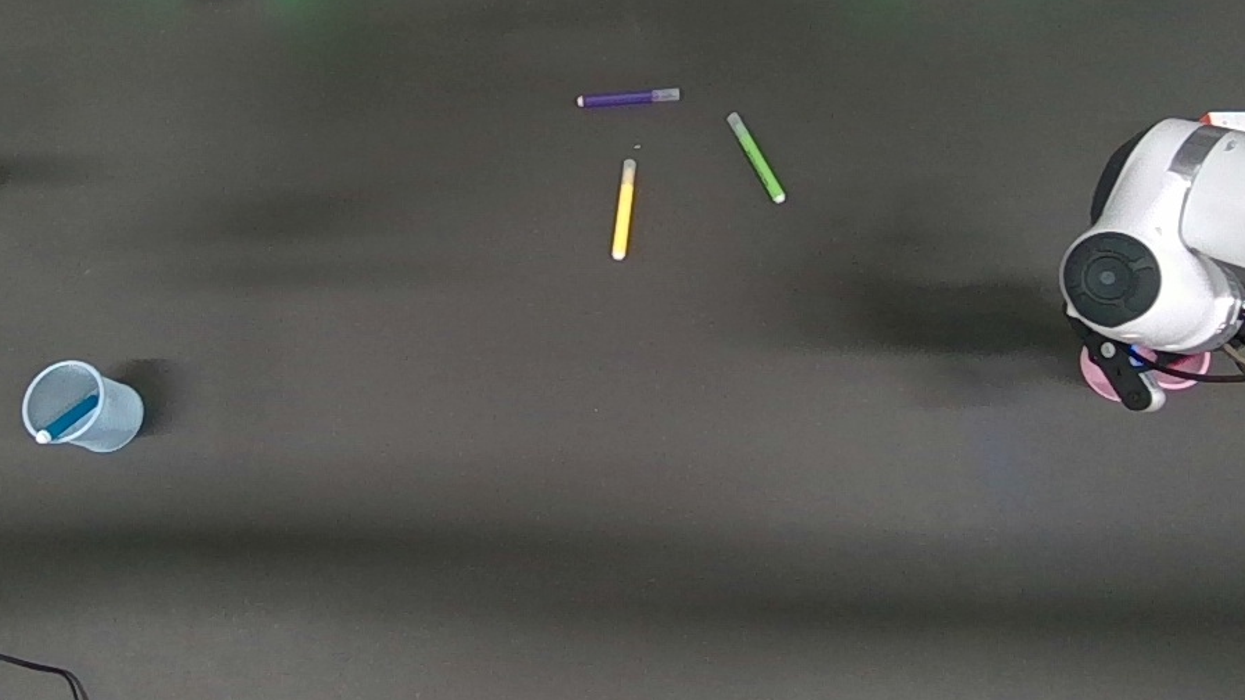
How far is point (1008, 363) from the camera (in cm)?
103.9
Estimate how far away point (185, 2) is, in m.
1.263
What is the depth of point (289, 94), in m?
1.207
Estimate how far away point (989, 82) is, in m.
1.166
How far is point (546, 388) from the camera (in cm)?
105.4
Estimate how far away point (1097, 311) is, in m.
0.662
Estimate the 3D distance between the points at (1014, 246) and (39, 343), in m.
1.183
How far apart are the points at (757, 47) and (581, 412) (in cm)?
53.5
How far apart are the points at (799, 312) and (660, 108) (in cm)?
31.6
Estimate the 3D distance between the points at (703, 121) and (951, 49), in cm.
34.2
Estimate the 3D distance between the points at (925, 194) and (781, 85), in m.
0.227
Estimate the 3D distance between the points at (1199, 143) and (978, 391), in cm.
44.2
